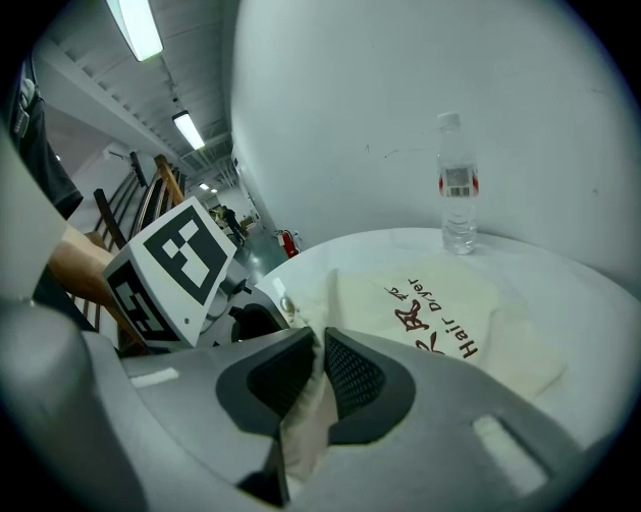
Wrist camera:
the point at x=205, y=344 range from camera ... 3.7in.
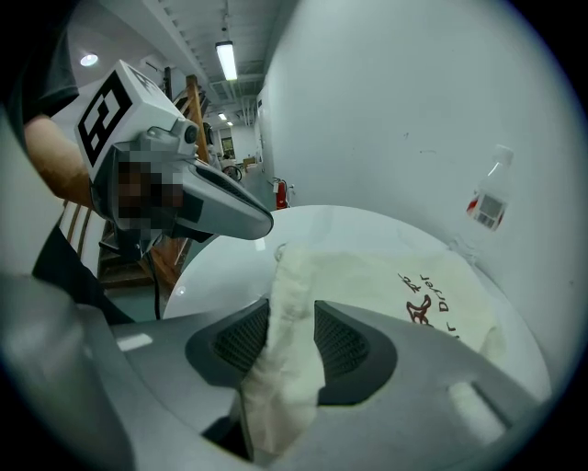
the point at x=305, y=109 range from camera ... 31.4in.
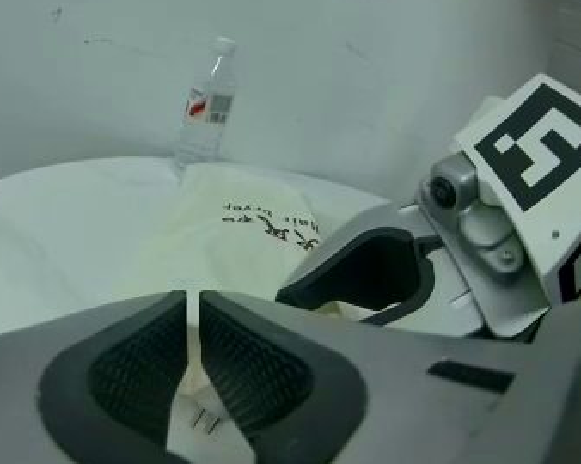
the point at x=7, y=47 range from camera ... 6.4in.
